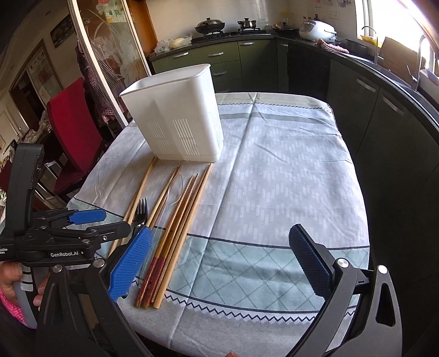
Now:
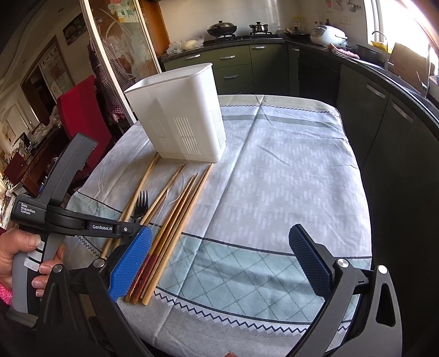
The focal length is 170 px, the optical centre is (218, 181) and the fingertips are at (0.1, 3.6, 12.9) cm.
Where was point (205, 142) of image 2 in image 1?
[204, 142]
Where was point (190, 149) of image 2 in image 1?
[189, 150]
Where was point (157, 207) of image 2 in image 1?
[159, 210]
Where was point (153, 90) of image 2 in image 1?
[150, 93]
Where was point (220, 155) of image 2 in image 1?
[218, 155]
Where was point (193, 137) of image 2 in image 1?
[192, 138]
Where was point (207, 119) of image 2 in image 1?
[206, 120]
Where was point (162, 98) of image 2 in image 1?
[160, 101]
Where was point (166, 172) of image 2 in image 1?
[164, 174]
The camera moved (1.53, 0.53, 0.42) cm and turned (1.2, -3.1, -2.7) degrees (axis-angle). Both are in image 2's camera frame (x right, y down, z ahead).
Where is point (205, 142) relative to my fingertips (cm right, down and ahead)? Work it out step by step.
Same point in image 1: (204, 142)
Lens distortion: small
Corrected for the turn = (204, 142) rotated by (-1.2, 3.1, 2.7) degrees = (215, 145)
Shift in x = 215 - 205 = 10 px
Pixels from centre = 215 - 218 = -3 px
Depth = (focal length × move right - pixels from centre × move ahead) / shift = (170 × 1.53 - (-3) × 0.42) / 10 = (260.1 - (-1.26)) / 10 = 261.36 / 10 = 26.1 cm
Right of the camera = (x - centre x) × depth / focal length = (205 - 218) × 26.1 / 170 = -2.0 cm
Down from the camera = (y - centre y) × depth / focal length = (142 - 181) × 26.1 / 170 = -6.0 cm
Offset = (right, down, depth) - fingertips = (-2.0, -6.0, 26.1) - (0.1, 3.6, 12.9) = (-2.1, -9.6, 13.2) cm
Would closing now pinch that exact spot? no
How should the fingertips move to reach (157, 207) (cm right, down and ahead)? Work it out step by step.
Same point in image 1: (159, 210)
Lens distortion: small
Corrected for the turn = (159, 210) rotated by (-1.2, 3.1, 2.7) degrees = (168, 211)
Shift in x = 168 - 157 = 11 px
Pixels from centre = 168 - 218 = -50 px
Depth = (focal length × move right - pixels from centre × move ahead) / shift = (170 × 1.53 - (-50) × 0.42) / 11 = (260.1 - (-21)) / 11 = 281.1 / 11 = 25.6 cm
Right of the camera ≈ -9.7 cm
Down from the camera ≈ 4.2 cm
Offset = (right, down, depth) - fingertips = (-9.7, 4.2, 25.6) - (0.1, 3.6, 12.9) = (-9.8, 0.6, 12.7) cm
Would closing now pinch that exact spot? no
